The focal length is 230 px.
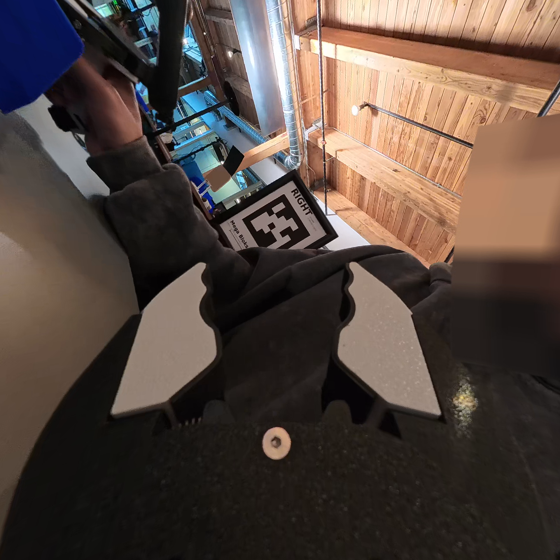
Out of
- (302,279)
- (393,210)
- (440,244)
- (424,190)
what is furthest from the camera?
(393,210)

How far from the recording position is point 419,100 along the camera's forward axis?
2560mm

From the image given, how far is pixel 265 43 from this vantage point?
127.48 inches

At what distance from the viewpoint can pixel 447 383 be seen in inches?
2.54

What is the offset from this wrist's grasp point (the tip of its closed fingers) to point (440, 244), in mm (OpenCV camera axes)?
(2265, -490, 3169)

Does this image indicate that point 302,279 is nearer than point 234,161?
Yes

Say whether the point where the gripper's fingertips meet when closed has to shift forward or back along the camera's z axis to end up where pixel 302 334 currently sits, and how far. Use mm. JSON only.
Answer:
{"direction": "forward", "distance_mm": 155}

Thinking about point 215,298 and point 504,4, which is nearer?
point 215,298

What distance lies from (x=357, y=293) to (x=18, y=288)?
0.191m

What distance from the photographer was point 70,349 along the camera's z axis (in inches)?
5.87

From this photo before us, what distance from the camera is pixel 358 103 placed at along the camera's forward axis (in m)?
3.298

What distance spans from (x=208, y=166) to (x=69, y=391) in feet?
12.160

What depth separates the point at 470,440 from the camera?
0.053 m

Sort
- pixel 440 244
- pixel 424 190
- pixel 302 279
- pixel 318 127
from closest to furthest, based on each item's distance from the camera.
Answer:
pixel 302 279 < pixel 424 190 < pixel 440 244 < pixel 318 127

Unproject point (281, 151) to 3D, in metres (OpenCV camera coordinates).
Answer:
(0.026, -2.563, 4.686)

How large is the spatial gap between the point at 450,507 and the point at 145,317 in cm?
9.5

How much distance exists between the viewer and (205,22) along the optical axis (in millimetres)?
4929

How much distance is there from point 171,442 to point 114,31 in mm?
380

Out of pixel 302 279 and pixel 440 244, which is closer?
pixel 302 279

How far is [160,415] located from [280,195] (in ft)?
2.352

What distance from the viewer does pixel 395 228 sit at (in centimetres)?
395.5

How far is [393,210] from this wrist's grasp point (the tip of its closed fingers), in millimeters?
4199

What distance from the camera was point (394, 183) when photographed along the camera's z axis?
10.221 feet

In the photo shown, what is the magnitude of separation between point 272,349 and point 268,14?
4071 mm

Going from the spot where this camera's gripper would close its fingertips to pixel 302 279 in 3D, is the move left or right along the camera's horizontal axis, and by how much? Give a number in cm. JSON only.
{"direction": "right", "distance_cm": 3.5}

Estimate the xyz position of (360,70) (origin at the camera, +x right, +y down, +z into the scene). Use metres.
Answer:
(1.028, -2.667, 2.994)

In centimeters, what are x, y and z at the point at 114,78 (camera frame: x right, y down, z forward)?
(-18.0, -21.9, 25.5)
